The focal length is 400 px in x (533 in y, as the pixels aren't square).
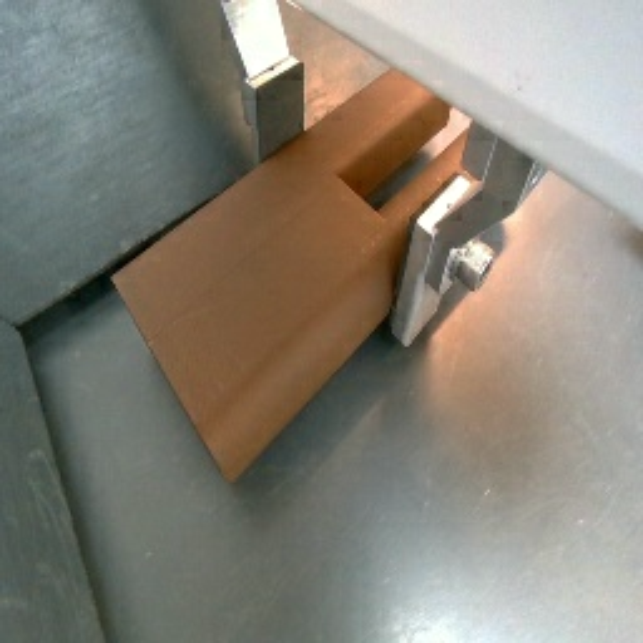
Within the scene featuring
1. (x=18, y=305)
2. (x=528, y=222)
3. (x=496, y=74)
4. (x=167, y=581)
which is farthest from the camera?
(x=528, y=222)

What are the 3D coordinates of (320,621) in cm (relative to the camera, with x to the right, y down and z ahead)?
(0.2, 5.9, 10.4)

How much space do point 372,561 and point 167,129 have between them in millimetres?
142

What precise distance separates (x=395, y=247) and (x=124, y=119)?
111mm

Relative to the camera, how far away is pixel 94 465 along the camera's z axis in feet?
0.412

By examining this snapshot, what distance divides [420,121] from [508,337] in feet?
0.268

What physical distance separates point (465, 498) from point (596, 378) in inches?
2.35

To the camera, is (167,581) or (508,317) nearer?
(167,581)

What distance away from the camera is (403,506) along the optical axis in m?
0.117

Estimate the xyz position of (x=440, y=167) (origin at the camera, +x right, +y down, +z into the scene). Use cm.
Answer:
(4.9, -4.6, 15.2)

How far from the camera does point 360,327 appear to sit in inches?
5.34

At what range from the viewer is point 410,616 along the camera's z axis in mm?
104

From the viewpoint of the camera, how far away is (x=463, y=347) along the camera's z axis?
141 mm

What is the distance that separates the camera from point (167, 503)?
0.119m

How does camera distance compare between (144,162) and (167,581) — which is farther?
(144,162)

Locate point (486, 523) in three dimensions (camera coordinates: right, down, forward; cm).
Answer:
(5.0, 4.4, 11.4)

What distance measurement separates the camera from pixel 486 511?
115 mm

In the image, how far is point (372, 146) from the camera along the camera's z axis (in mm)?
161

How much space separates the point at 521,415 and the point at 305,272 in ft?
0.259

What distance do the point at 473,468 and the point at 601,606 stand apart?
1.55 inches

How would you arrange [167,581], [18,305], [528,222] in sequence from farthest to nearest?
[528,222] > [18,305] > [167,581]

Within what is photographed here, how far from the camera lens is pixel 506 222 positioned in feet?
0.555

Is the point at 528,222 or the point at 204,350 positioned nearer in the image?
the point at 204,350
